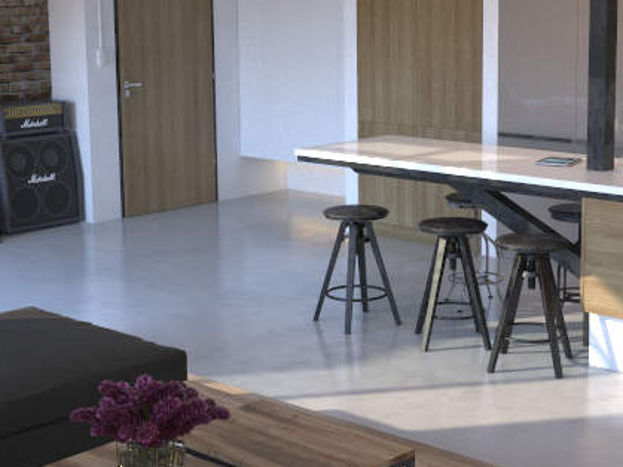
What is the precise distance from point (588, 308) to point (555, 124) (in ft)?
7.58

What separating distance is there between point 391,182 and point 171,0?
2493 millimetres

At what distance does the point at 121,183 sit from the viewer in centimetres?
1032

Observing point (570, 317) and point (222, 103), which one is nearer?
point (570, 317)

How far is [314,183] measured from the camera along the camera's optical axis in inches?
449

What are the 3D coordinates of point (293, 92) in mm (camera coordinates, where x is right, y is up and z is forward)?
(-143, 1137, 10633)

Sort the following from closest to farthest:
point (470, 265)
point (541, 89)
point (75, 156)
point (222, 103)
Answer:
point (470, 265) → point (541, 89) → point (75, 156) → point (222, 103)

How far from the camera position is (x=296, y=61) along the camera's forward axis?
10.6m

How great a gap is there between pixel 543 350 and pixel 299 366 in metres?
1.25

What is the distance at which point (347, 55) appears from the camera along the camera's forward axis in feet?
30.9

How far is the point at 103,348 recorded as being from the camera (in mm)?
4745

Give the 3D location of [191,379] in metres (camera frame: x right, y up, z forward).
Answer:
(-0.54, -0.65, 5.93)

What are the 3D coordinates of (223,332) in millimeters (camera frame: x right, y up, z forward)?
(-466, -525, 7070)

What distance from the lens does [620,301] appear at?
610 centimetres

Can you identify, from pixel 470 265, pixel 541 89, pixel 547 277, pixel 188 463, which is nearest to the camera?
pixel 188 463

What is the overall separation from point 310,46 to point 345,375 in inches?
184

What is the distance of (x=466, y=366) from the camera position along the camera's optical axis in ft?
21.0

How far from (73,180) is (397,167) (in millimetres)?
3908

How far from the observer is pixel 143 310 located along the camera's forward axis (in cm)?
756

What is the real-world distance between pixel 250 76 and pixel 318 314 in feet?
13.6

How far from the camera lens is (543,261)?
6.22 m

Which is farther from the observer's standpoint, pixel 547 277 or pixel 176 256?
pixel 176 256

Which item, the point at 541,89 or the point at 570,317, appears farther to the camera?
the point at 541,89
